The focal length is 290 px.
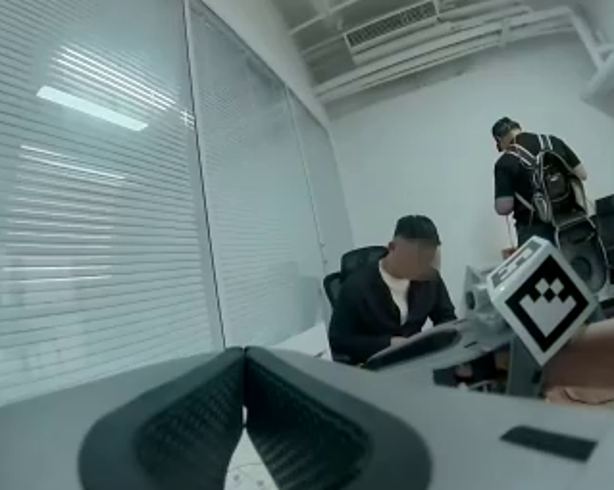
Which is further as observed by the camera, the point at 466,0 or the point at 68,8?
the point at 466,0

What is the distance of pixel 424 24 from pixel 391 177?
1.473 meters

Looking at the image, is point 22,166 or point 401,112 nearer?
point 22,166

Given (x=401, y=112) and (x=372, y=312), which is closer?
(x=372, y=312)

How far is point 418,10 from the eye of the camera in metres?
2.079

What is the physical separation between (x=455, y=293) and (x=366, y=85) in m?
2.159

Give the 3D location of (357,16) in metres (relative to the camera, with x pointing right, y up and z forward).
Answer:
(0.634, 2.321, 2.511)

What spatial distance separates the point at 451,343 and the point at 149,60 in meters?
0.997

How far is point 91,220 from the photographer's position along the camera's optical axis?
1.612ft

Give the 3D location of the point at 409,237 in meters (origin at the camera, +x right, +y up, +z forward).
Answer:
(0.412, 0.026, 1.189)

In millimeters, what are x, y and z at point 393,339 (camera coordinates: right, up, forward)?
(390, -419, 1309)

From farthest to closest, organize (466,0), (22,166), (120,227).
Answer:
(466,0) > (120,227) > (22,166)

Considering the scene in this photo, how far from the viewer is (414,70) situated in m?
2.569

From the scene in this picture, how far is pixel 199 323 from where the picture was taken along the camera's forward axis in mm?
769

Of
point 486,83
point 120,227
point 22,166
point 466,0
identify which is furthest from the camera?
point 486,83

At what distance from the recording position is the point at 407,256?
3.988 ft

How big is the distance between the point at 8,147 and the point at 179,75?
67.0cm

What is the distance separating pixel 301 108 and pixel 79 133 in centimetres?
197.6

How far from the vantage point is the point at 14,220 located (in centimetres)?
33.6

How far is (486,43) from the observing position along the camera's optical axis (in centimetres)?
228.4

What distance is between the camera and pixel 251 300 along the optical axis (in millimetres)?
1026

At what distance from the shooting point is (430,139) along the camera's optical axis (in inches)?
108.75

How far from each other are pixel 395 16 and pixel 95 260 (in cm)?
293.0
